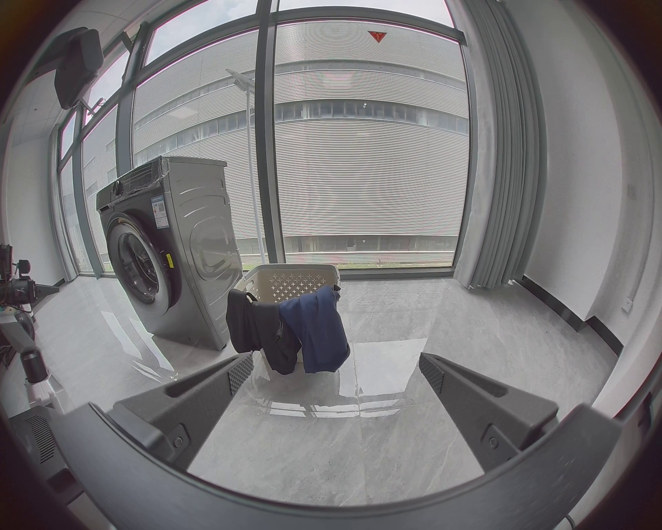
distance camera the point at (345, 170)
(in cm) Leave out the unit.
112.5
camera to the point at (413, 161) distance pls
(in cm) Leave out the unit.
108.5
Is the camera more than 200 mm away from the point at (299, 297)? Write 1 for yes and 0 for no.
1
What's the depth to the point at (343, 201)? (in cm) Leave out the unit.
121.1
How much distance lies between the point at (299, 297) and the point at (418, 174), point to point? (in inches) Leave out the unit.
46.6
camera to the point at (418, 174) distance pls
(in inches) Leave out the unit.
44.2
